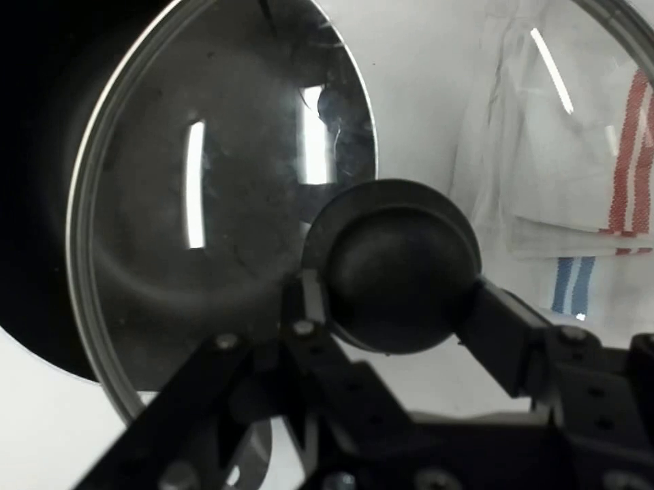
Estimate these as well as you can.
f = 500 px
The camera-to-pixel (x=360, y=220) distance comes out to 16.2 cm.
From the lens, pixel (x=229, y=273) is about 21.8 cm away.
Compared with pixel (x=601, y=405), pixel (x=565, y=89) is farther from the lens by 23.5 cm.
